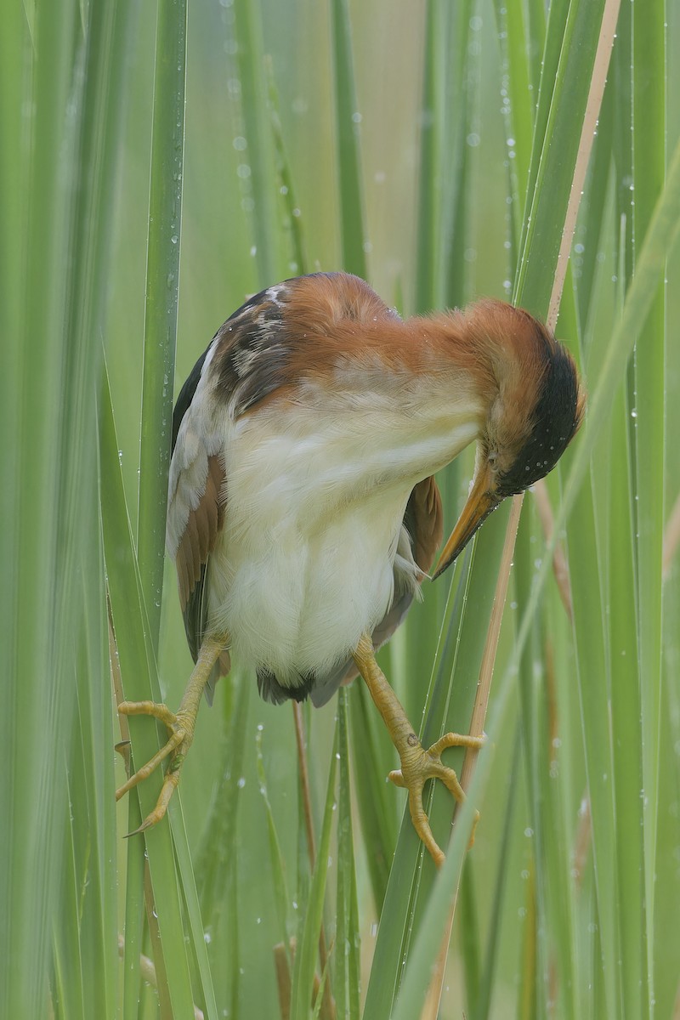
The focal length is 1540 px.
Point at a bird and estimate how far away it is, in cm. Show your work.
Position in the image: (341, 489)
Opposite edges: (144, 827), (475, 301)
Span in the image = √((475 - 144)² + (827 - 301)²) = 621 px
True span ≈ 21.0 cm
Distance from the camera = focal length × true span / span in the image = 1540 × 21.0 / 621 = 52.1 cm
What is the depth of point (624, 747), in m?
0.433
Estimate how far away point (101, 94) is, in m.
0.363
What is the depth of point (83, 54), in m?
0.363
